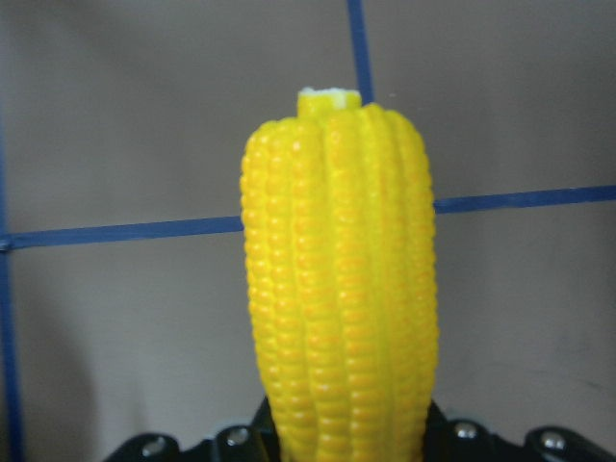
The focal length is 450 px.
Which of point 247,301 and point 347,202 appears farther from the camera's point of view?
point 247,301

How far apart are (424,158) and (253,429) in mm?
82

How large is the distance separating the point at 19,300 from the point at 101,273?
0.054 metres

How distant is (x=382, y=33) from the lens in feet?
0.955

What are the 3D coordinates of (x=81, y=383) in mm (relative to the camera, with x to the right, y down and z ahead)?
(-143, 95, 280)

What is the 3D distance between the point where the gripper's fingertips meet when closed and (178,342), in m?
0.155

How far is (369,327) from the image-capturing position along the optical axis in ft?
0.341

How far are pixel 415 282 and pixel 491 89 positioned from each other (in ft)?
0.756

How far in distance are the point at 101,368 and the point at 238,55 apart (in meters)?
0.217

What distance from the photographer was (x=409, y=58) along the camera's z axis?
29.1 centimetres

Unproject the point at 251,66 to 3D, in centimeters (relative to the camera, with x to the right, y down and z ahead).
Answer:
(-3.7, -10.7, 28.8)

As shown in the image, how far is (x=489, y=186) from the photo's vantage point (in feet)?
0.949

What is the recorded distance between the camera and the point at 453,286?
0.287m

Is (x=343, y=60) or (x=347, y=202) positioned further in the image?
(x=343, y=60)

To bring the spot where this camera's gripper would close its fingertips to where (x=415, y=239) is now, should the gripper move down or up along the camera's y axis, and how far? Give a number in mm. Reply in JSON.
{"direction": "up", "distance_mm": 56}

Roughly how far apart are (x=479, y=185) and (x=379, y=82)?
93 mm

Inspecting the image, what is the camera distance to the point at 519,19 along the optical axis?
29.4 cm

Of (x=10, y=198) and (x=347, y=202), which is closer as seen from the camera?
(x=347, y=202)

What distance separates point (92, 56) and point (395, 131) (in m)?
0.253

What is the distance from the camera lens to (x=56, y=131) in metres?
0.284

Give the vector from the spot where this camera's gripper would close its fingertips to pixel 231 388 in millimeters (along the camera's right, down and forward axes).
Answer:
(-61, 41, 122)

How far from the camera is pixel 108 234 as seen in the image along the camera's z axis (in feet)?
0.928

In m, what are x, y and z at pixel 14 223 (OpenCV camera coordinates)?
(-0.186, -0.006, 0.282)

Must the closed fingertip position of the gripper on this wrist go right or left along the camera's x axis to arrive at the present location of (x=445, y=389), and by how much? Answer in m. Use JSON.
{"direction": "right", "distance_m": 0.075}

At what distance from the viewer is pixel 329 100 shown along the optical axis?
4.57 inches
